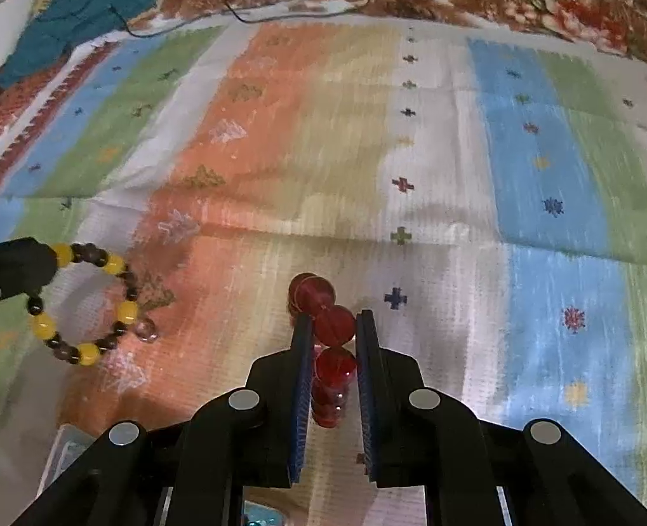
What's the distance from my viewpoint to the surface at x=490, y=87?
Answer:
411mm
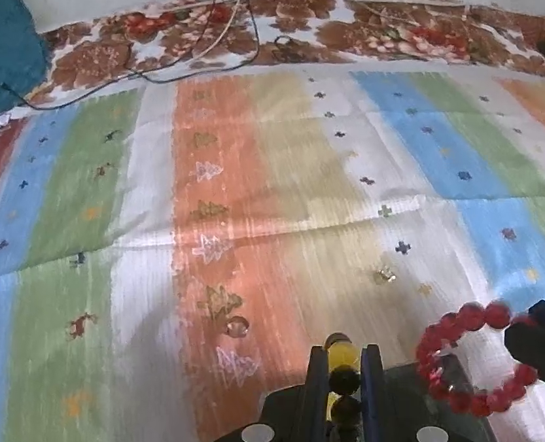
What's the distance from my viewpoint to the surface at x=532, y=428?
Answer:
240mm
